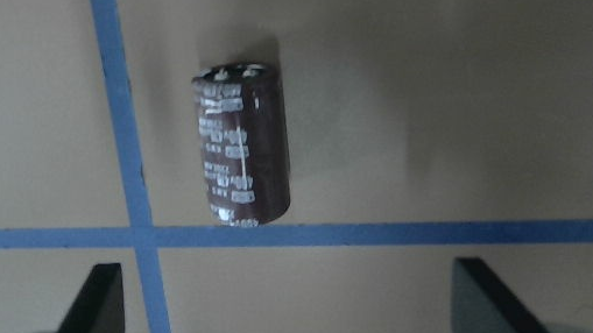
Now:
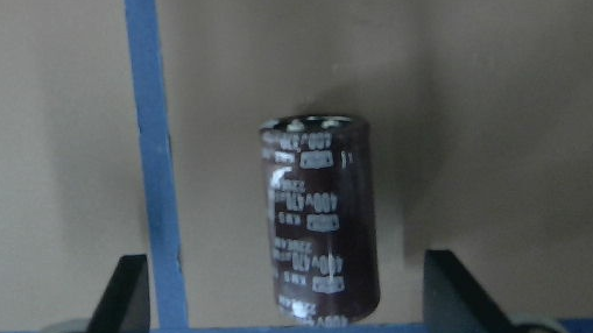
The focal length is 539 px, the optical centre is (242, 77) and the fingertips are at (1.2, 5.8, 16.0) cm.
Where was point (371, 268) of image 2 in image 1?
[276, 184]
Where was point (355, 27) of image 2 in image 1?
out of view
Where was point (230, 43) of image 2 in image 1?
[173, 4]
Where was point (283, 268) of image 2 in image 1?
[211, 184]
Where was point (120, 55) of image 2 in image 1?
[85, 14]
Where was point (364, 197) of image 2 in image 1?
[272, 131]
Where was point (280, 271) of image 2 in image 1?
[209, 186]
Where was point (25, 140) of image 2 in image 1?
[14, 82]
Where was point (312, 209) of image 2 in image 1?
[228, 142]
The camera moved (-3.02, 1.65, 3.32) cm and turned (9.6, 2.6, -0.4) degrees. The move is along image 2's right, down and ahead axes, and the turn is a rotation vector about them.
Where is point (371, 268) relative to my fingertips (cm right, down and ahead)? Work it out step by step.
Match in image 1: (276, 184)
Lens distortion: small
With the camera's turn undone = (276, 184) rotated by (-9.6, -2.6, 0.4) degrees = (251, 282)
Disparity in x = 251 - 371 = -120 px
Pixels from centre = 251 - 242 = 9 px
Depth = (focal length * move right - pixels from centre * move ahead) / disparity = (539 * (-3.02) - 9 * 3.32) / (-120) = (-1627.78 - 29.88) / (-120) = -1657.66 / (-120) = 13.8 cm
Right of the camera = (x - centre x) * depth / focal length = (371 - 242) * 13.8 / 539 = 3.3 cm
Down from the camera = (y - centre y) * depth / focal length = (268 - 77) * 13.8 / 539 = 4.9 cm
Offset = (right, down, depth) - fingertips = (3.3, 4.9, 13.8) - (1.2, 5.8, 16.0) = (2.1, -0.9, -2.2) cm
If I closed now, would that point be between the fingertips? maybe
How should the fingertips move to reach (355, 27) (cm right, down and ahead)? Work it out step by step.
Match in image 1: out of view, so can't triangulate
Depth: about 15.8 cm
Right of the camera = (x - centre x) * depth / focal length = (355 - 242) * 15.8 / 539 = 3.3 cm
Down from the camera = (y - centre y) * depth / focal length = (27 - 77) * 15.8 / 539 = -1.5 cm
Offset = (right, down, depth) - fingertips = (3.3, -1.5, 15.8) - (1.2, 5.8, 16.0) = (2.1, -7.3, -0.2) cm
If I closed now, would that point be between the fingertips? no
